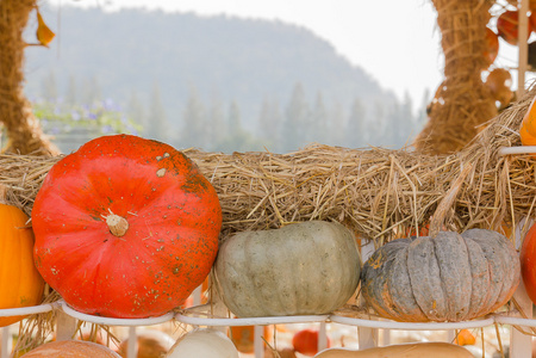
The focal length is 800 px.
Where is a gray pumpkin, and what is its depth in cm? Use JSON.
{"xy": [441, 276], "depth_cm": 143.8}
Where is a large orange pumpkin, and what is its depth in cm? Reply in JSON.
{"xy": [125, 228], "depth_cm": 149.9}
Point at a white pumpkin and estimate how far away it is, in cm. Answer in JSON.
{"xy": [288, 270], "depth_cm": 148.0}
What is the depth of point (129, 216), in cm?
153.3
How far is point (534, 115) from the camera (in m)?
1.51
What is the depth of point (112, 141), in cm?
158.1
